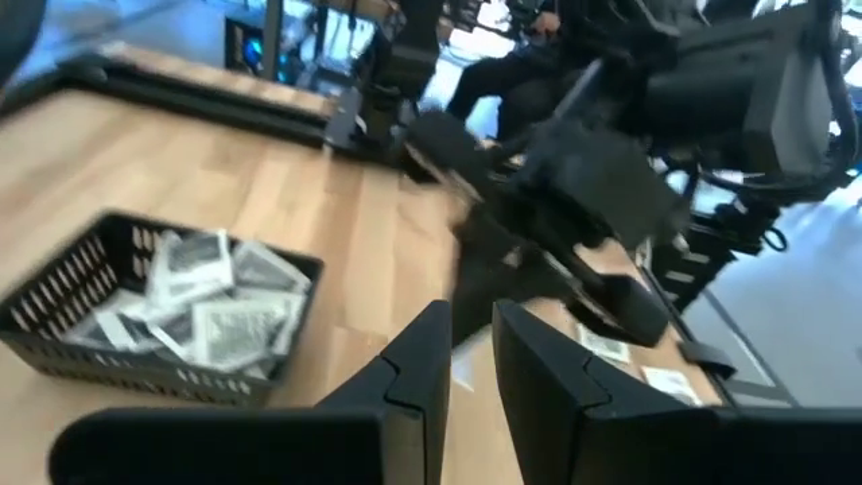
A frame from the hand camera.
The black tray at pixel (100, 264) lies roughly 31cm from the fingertips.
